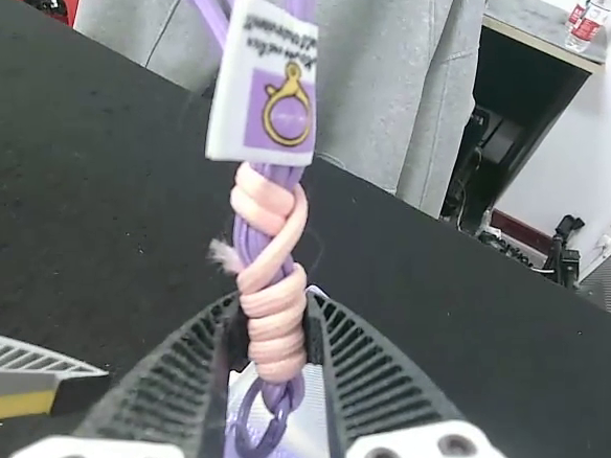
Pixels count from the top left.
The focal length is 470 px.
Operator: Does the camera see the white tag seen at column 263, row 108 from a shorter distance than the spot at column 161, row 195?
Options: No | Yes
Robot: Yes
